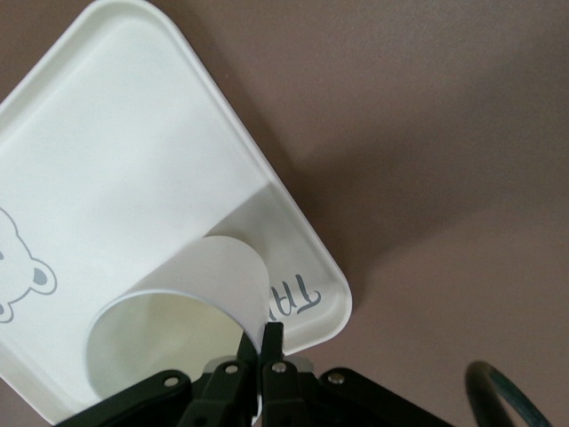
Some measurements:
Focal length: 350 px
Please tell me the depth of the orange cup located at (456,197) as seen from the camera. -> I can't see the orange cup here.
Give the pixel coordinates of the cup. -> (179,307)
